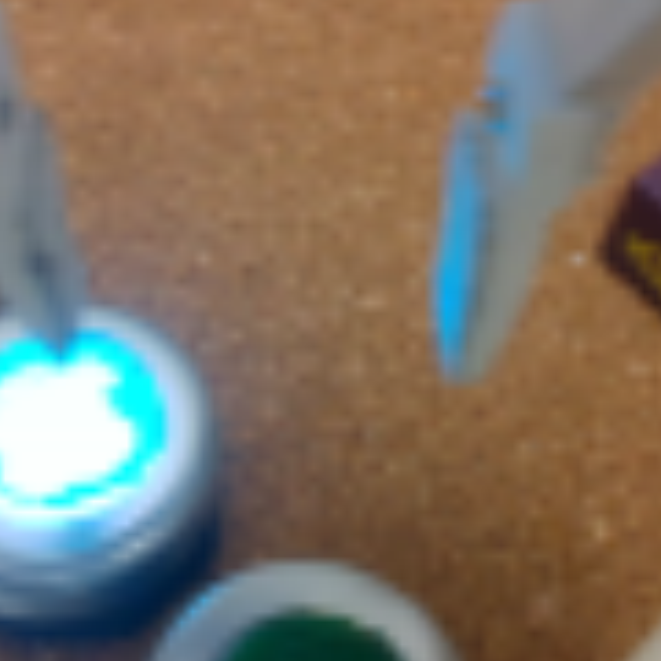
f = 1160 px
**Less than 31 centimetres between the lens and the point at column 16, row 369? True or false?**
True

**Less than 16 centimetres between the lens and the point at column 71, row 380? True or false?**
False

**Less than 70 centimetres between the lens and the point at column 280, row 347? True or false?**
True

